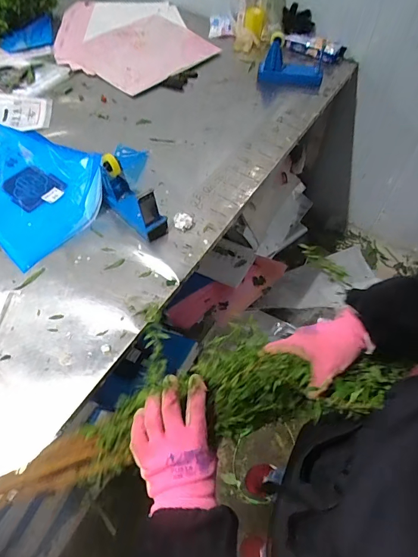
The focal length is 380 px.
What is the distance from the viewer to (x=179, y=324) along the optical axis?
1389mm

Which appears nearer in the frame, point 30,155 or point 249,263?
point 30,155

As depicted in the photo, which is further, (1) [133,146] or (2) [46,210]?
(1) [133,146]

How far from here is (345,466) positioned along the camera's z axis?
482 millimetres

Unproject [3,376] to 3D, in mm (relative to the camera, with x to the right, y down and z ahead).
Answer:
(-381, 182, 699)

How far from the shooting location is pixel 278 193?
5.320ft

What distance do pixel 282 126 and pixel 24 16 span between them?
995 millimetres

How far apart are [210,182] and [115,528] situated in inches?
36.92

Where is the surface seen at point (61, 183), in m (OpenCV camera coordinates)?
(-0.373, -0.240, 0.954)

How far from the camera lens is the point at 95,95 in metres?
1.15

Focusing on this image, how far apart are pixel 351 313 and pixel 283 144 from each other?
0.75 meters

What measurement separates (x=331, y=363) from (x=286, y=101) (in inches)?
37.17

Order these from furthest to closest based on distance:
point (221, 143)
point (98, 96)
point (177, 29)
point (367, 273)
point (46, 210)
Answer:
point (367, 273)
point (177, 29)
point (98, 96)
point (221, 143)
point (46, 210)

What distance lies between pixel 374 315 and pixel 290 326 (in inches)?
44.89

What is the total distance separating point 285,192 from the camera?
65.10 inches

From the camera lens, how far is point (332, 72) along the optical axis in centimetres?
130.1

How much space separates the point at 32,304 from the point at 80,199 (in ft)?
0.93

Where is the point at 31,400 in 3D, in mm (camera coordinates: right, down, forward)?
(-321, 220, 682)

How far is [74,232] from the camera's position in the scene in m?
0.88

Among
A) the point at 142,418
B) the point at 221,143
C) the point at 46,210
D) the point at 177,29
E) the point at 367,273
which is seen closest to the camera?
the point at 142,418

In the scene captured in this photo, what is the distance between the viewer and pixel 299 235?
183.1cm

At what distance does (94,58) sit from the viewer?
4.045 ft

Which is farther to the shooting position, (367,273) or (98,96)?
(367,273)
